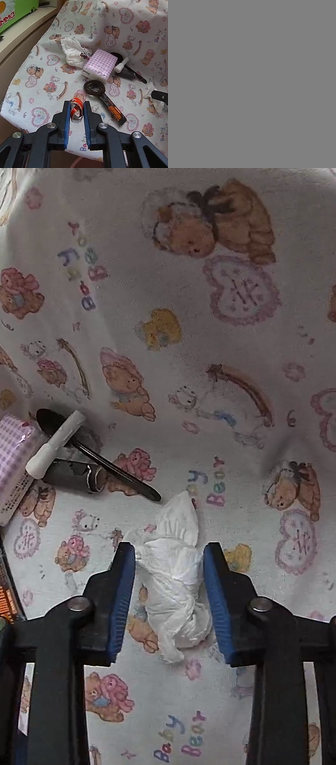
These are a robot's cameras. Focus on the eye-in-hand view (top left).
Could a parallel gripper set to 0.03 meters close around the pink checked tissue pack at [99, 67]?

No.

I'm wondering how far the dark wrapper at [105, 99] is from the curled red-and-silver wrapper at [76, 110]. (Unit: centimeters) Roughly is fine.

11 centimeters.

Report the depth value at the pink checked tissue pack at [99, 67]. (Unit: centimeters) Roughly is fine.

21 centimeters.

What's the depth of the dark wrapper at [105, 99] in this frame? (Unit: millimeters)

199 millimeters.

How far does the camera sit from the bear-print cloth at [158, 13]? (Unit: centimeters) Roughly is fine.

16 centimeters.

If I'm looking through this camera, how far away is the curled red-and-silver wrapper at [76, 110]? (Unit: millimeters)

108 millimeters.

